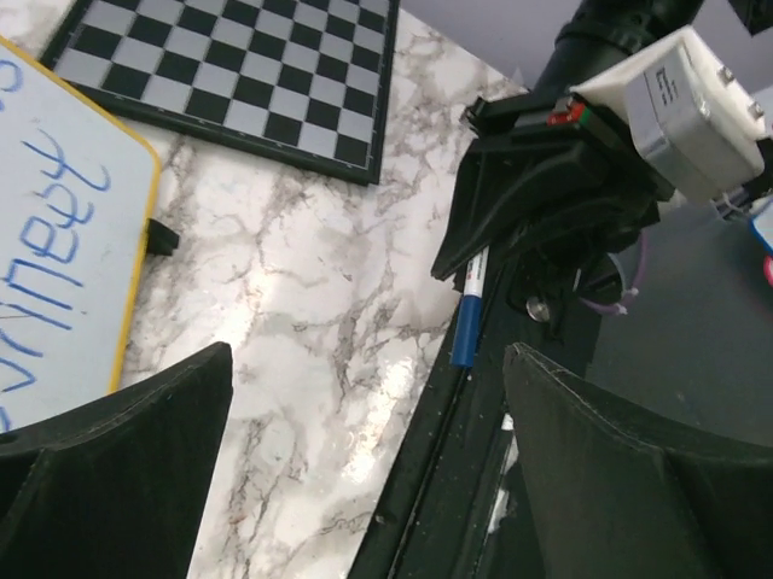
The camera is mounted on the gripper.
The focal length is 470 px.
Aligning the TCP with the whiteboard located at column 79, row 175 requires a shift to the left.
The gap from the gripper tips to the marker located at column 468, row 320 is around 11.7 centimetres.
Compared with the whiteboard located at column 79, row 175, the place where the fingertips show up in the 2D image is lower.
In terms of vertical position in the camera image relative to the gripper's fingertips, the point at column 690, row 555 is further down.
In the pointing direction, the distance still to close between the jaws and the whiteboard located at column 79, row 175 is 19.6 centimetres.
